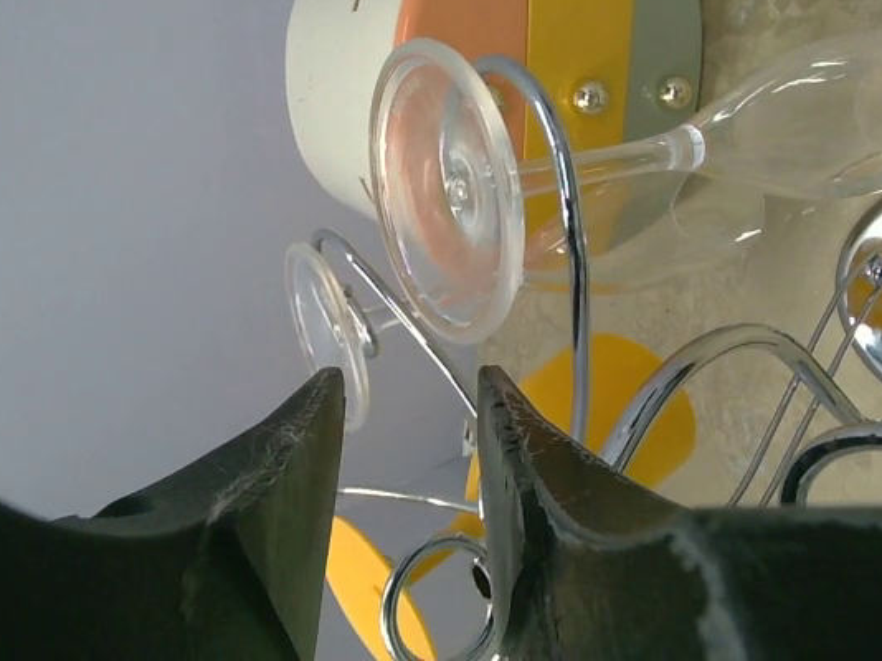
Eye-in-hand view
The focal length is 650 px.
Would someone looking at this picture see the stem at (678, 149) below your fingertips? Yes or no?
No.

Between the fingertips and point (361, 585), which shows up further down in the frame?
In the frame, point (361, 585) appears further down.

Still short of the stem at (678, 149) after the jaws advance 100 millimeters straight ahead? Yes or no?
no

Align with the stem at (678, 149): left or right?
For the stem at (678, 149), it's right.

